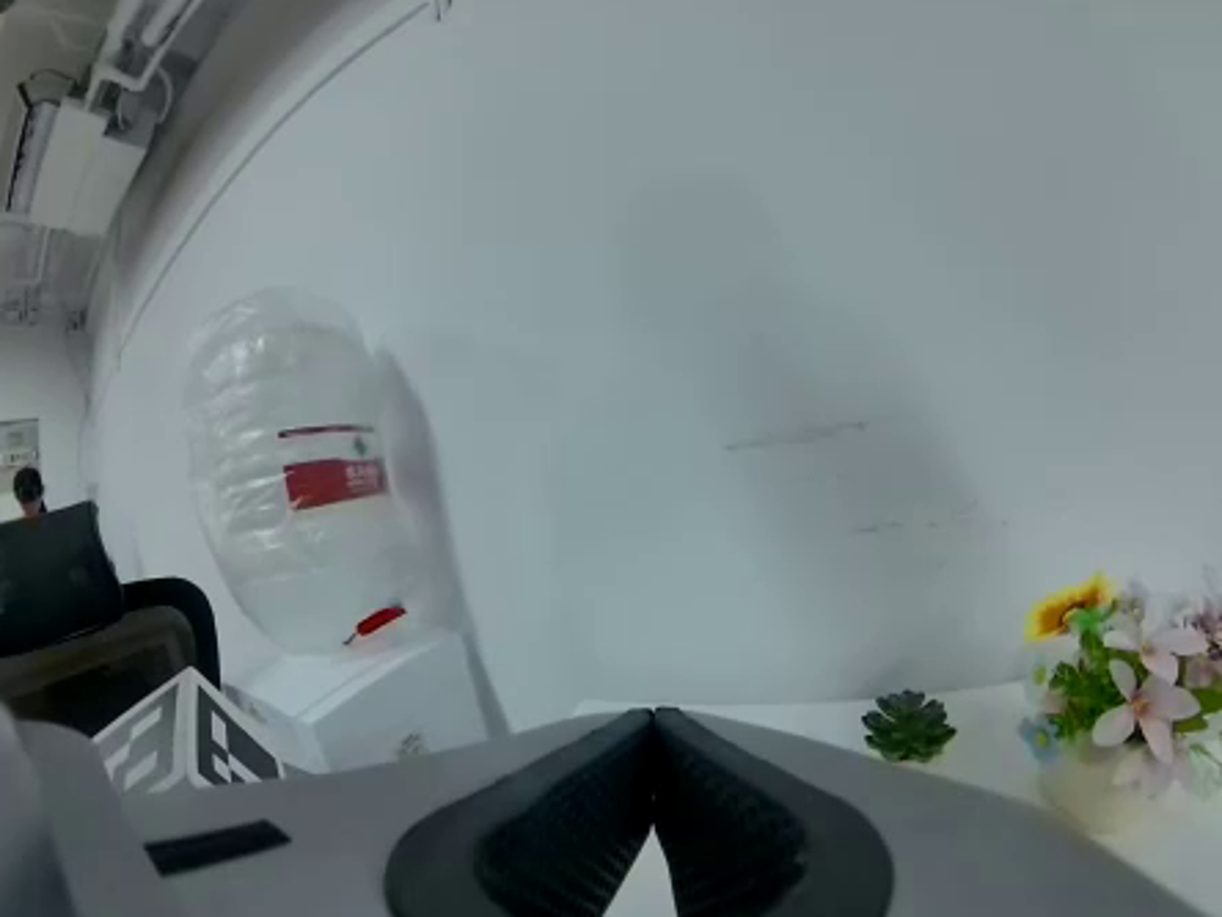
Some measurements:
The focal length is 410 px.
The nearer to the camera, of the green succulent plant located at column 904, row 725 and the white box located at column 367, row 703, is the green succulent plant.
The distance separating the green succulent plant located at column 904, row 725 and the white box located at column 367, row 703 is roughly 58.6 centimetres.
